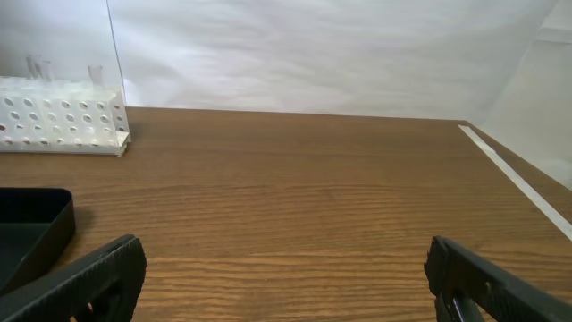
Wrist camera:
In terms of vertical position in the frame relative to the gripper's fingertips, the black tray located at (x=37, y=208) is further up.
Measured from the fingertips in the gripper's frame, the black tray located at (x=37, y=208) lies 260 millimetres left, 110 millimetres down and 165 millimetres forward.
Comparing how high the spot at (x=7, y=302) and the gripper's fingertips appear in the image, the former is lower.
